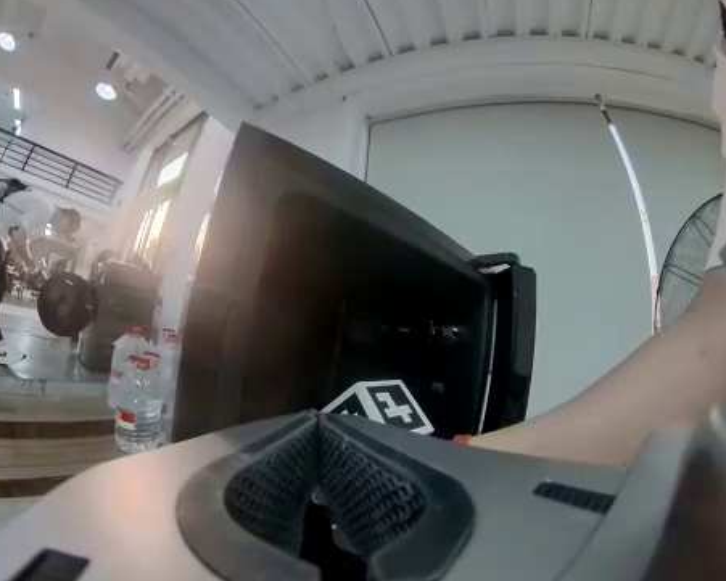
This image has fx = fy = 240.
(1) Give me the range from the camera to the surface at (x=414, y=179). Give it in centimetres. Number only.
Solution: 169.1
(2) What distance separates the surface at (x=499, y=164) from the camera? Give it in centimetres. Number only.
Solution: 149.7
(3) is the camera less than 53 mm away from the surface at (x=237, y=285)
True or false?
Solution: false
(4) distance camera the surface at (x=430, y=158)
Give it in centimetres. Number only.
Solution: 168.4
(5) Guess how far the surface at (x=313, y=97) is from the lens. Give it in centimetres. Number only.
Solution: 186.9
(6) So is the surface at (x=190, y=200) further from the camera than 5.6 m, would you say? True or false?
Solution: false
